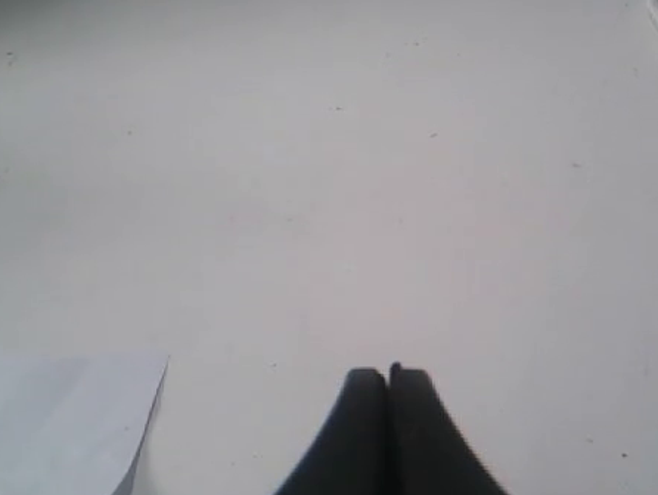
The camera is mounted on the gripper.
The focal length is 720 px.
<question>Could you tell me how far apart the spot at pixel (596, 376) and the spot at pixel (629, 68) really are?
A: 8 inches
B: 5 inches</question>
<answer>A</answer>
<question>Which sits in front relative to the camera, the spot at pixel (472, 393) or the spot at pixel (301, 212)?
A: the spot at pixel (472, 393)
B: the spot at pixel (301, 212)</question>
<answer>A</answer>
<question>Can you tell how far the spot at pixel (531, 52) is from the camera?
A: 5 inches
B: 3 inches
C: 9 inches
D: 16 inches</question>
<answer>D</answer>
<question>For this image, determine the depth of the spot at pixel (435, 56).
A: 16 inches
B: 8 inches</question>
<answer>A</answer>
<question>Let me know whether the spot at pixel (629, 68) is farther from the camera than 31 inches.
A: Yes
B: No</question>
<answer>B</answer>
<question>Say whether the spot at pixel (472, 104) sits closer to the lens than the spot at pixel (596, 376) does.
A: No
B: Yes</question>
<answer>A</answer>
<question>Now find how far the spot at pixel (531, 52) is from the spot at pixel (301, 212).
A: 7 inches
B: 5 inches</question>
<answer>A</answer>
